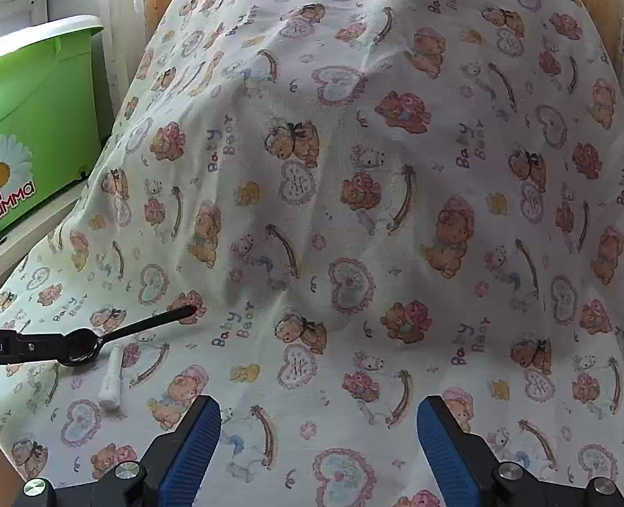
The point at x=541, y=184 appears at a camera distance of 8.1 in.
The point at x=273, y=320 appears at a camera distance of 9.0 in.
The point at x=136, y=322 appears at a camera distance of 9.1 in.
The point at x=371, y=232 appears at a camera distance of 8.3 in.
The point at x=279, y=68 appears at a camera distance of 8.1 in.
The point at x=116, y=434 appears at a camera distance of 6.5 in.
